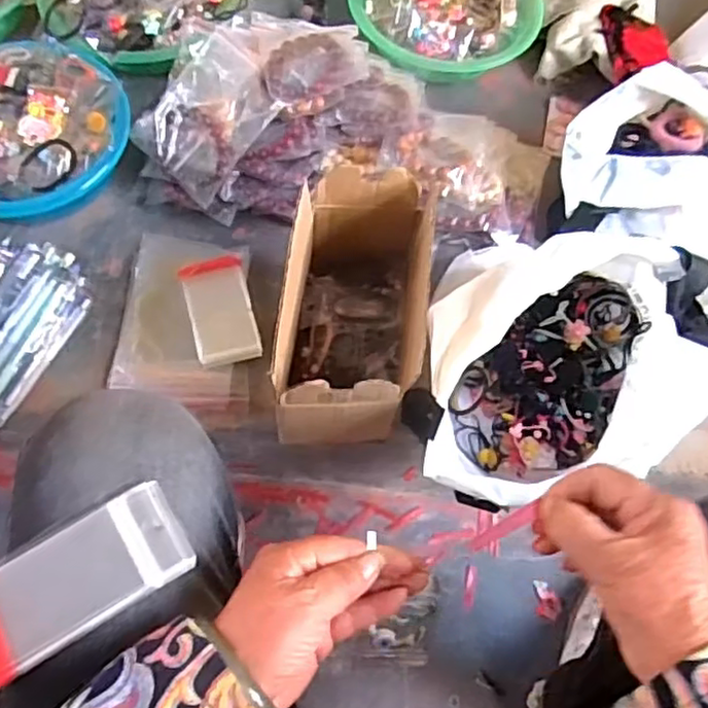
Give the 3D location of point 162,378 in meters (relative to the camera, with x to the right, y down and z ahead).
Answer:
(-0.195, 0.025, 0.692)

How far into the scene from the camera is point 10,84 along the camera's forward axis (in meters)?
0.731

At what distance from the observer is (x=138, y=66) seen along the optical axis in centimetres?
80.3

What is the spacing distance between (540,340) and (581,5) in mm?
483

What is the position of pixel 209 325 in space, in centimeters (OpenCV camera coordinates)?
(-15.2, -3.0, 71.7)

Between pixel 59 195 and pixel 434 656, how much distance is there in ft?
2.152

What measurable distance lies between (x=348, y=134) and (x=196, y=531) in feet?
1.589

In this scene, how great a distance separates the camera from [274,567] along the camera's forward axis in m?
0.363

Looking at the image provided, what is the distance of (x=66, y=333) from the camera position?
691 mm

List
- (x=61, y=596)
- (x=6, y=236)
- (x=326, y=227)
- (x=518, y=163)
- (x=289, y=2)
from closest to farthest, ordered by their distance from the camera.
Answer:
1. (x=61, y=596)
2. (x=326, y=227)
3. (x=6, y=236)
4. (x=518, y=163)
5. (x=289, y=2)

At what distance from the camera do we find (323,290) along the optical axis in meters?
0.660

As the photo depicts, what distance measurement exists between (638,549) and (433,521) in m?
0.539

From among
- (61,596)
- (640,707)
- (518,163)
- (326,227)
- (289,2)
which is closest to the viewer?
(640,707)

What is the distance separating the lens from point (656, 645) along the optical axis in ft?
1.015

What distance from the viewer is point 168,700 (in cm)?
31.5

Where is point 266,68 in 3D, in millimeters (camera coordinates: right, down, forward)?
(-93, -302, 722)

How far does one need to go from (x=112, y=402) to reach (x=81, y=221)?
0.428 metres

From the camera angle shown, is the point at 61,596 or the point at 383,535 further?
the point at 383,535

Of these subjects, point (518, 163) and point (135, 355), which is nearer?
point (135, 355)

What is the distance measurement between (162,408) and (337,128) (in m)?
0.424

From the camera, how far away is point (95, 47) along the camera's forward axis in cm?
77.6

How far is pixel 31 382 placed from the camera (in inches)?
26.47

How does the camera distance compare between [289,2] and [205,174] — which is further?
[289,2]
